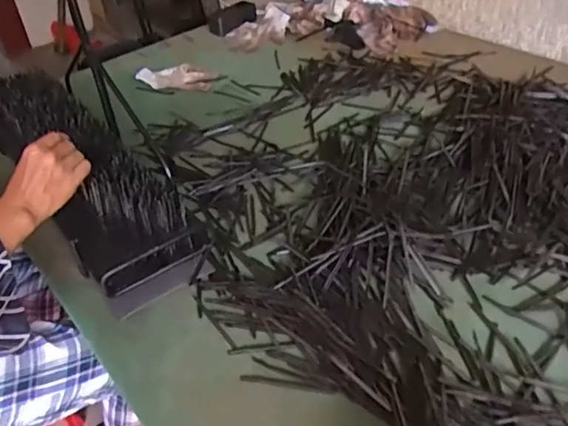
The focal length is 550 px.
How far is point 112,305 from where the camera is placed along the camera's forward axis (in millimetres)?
682

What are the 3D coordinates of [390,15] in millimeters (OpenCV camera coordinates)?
(251, -470, 1312)

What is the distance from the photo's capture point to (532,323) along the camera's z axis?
0.656 metres

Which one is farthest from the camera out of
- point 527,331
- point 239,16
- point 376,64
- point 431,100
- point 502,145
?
point 239,16

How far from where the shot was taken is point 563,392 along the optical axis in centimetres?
58.7

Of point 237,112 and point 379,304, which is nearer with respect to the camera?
point 379,304

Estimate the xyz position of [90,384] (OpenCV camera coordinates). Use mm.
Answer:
(-270, 240, 749)

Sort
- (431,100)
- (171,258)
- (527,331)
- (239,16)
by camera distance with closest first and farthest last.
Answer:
1. (527,331)
2. (171,258)
3. (431,100)
4. (239,16)

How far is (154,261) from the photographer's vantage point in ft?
2.348

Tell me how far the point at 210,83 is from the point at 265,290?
2.051ft

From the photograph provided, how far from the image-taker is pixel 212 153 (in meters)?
0.983

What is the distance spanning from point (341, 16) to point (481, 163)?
66.7 cm

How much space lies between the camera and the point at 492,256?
0.728 m

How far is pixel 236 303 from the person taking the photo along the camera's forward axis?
707 millimetres

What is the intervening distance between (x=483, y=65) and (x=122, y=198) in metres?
0.811

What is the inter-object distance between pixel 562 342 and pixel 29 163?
0.657 metres

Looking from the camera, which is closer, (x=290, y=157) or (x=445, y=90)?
(x=290, y=157)

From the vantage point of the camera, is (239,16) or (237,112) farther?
(239,16)

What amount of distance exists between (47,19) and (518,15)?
7.228 ft

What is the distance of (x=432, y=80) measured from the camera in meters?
1.117

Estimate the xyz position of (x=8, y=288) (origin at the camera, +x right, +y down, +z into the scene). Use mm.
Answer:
(-321, 88, 620)

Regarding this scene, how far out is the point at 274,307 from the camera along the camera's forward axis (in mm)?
684

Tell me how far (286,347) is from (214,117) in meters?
0.580
